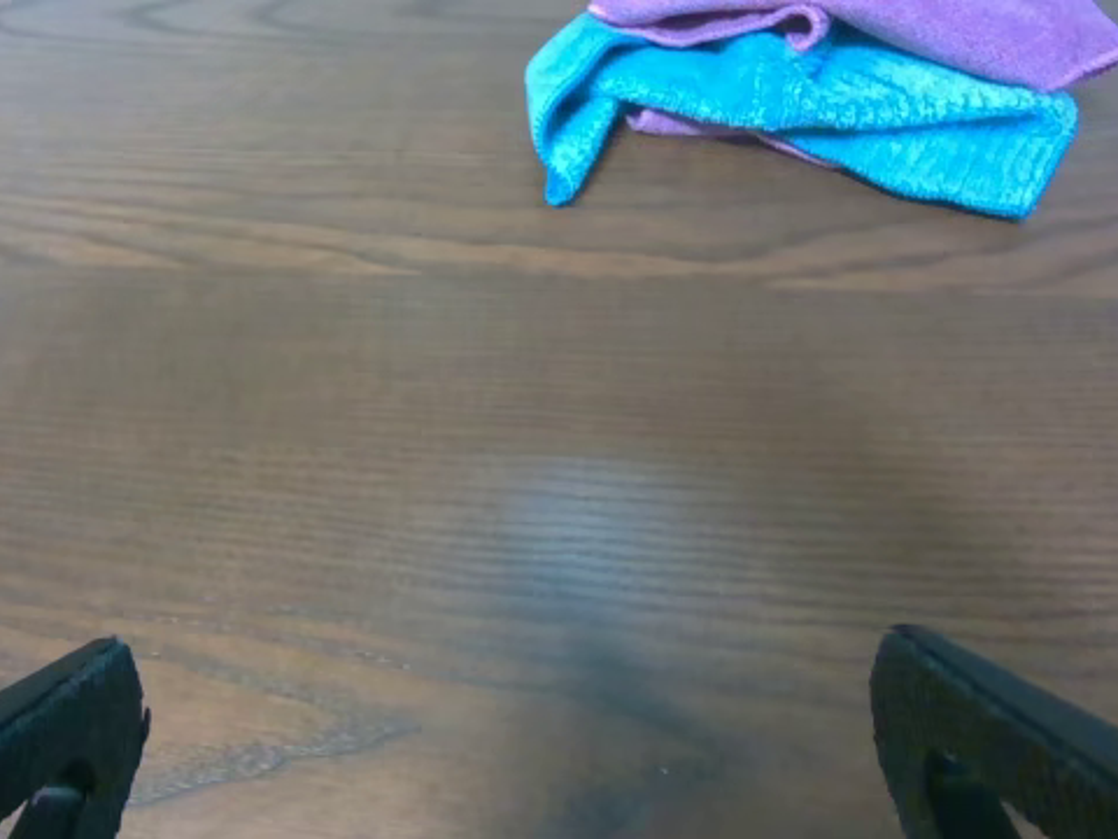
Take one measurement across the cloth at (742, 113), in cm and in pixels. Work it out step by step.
Physical span ≈ 23.5 cm
Edges: (528, 108), (1076, 122)
Apparent span = sqrt((1076 - 528)^2 + (122 - 108)^2) = 548 px
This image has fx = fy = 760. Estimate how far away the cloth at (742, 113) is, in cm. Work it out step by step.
Distance = focal length * physical span / apparent span = 760 * 23.5 / 548 = 32.6 cm
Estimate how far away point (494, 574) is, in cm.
23.0
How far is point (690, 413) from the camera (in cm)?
26.2
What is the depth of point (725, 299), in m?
0.29
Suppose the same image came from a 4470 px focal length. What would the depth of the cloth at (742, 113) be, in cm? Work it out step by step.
Distance = focal length * physical span / apparent span = 4470 * 23.5 / 548 = 191.7 cm
